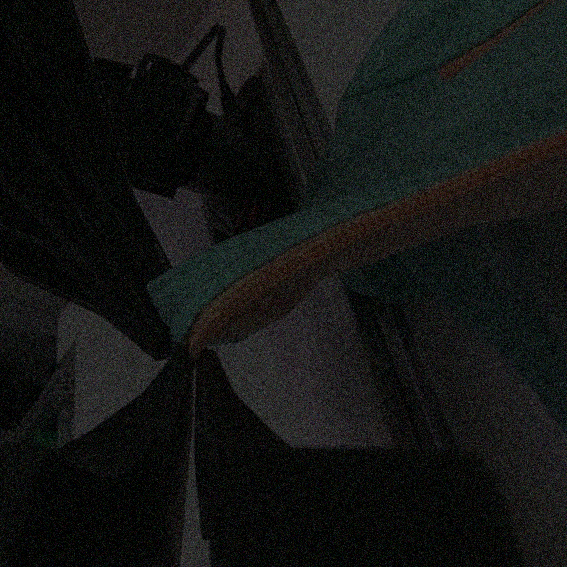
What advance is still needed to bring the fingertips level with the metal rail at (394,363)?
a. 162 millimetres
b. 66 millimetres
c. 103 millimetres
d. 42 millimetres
b. 66 millimetres

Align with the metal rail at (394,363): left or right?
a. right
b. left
a. right

